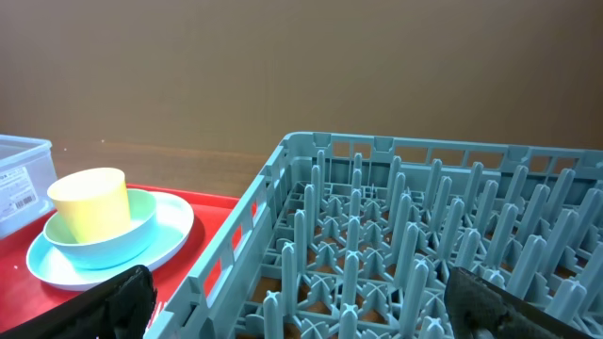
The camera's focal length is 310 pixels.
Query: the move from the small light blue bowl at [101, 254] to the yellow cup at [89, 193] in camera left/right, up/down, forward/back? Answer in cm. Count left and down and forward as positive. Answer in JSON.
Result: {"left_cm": 1.9, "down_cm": -6.4, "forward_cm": 0.8}
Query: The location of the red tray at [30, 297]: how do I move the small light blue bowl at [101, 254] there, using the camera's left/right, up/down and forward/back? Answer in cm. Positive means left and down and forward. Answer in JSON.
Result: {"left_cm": 6.9, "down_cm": 4.2, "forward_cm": -0.6}
